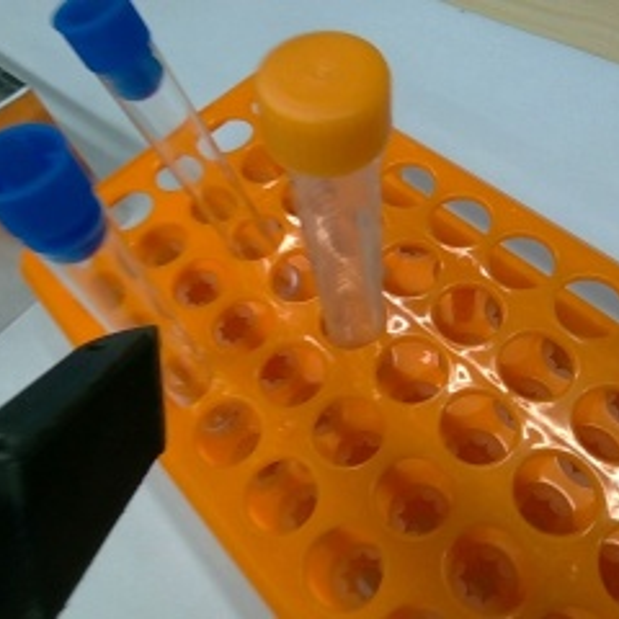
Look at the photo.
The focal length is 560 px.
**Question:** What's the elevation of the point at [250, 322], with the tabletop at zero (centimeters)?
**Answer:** 4.6 cm.

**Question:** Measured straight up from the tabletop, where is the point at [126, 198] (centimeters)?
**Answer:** 4.5 cm.

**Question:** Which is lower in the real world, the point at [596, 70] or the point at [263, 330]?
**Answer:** The point at [596, 70].

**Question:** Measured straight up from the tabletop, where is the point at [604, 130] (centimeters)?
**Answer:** 0.0 cm.

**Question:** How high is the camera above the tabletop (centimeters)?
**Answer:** 18.2 cm.

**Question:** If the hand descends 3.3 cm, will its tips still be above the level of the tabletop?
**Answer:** Yes.

